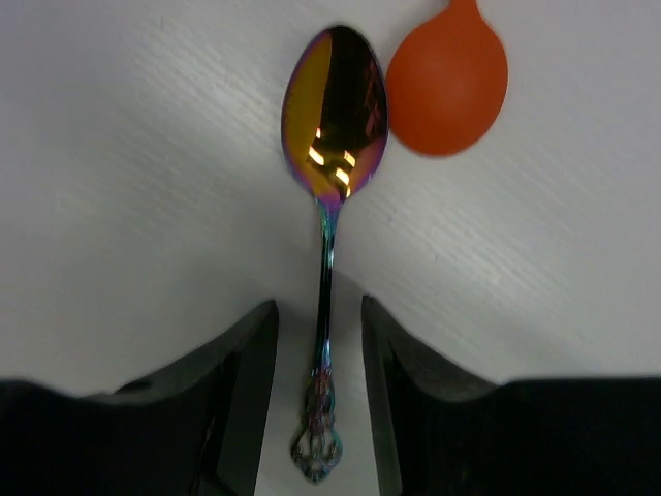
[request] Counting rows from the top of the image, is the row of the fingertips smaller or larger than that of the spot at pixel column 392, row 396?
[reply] The row number is smaller for the fingertips.
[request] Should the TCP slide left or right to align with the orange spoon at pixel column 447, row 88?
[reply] Confirmed: right.
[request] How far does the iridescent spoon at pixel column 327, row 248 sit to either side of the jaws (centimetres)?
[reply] Maybe 0.4 cm right.
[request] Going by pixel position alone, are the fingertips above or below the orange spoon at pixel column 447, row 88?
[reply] The fingertips appear below the orange spoon at pixel column 447, row 88 in the photo.
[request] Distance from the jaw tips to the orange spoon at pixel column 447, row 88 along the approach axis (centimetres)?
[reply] Looks like 4.0 cm.
